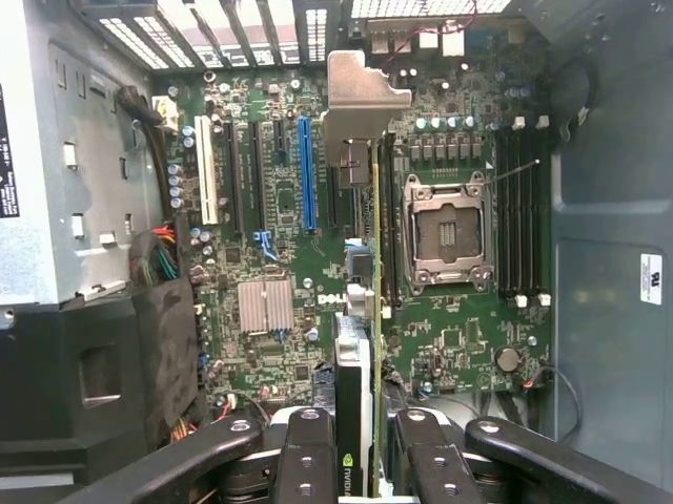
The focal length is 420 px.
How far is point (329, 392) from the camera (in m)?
0.131
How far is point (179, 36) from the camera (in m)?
0.270
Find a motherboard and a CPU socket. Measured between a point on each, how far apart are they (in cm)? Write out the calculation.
Motherboard: at (281, 233), depth ~ 34.9 cm
CPU socket: at (447, 215), depth ~ 35.0 cm
Gap in the image plane ~ 14.1 cm
Depth gap = 35.0 - 34.9 = 0.1 cm
Straight-line distance = sqrt(gap in the image plane**2 + depth gap**2) = sqrt(14.1**2 + 0.1**2) = 14.1 cm
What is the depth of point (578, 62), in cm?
30.2
